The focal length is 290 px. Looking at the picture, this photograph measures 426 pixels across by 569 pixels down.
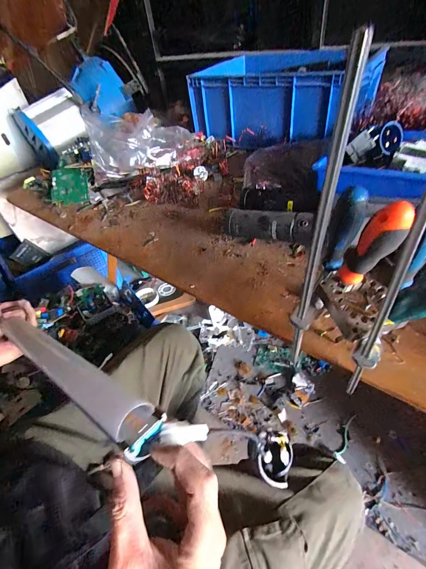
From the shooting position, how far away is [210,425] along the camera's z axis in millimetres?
1010

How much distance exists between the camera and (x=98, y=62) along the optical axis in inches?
47.88

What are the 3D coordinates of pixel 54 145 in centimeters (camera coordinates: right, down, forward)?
(-66.6, -58.4, 120.5)

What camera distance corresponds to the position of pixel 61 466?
42.8 centimetres

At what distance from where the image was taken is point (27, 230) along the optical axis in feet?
4.19

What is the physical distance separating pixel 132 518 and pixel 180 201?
0.61 metres

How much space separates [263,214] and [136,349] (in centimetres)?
36.2

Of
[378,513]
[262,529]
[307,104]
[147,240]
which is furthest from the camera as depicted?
[378,513]

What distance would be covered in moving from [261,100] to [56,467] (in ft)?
2.98

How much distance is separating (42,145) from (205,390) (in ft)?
4.00

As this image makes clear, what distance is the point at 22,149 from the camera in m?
1.24

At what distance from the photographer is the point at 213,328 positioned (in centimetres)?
128.6

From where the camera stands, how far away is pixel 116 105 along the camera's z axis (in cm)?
126.0

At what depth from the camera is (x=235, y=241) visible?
557 millimetres

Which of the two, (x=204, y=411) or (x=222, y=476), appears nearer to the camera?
(x=222, y=476)

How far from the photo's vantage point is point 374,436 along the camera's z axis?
3.070ft

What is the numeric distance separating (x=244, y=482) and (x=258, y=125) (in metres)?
0.83

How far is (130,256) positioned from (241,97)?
21.78 inches

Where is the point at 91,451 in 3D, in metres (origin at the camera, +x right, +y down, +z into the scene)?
(-0.193, 0.266, 0.454)

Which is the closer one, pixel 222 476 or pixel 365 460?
pixel 222 476

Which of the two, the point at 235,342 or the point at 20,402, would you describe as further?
the point at 235,342

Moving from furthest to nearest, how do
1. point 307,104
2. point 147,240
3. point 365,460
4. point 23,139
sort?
point 23,139
point 365,460
point 307,104
point 147,240

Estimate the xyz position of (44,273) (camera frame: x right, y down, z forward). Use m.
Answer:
(-0.749, -0.047, 1.275)
